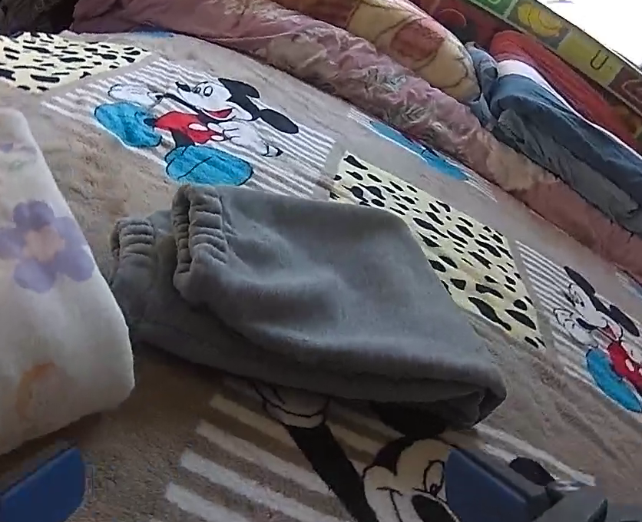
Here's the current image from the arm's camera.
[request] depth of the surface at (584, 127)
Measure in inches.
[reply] I'd say 43.6 in.
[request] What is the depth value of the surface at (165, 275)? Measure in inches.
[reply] It's roughly 12.4 in from the lens.
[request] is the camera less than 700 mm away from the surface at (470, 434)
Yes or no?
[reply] Yes.
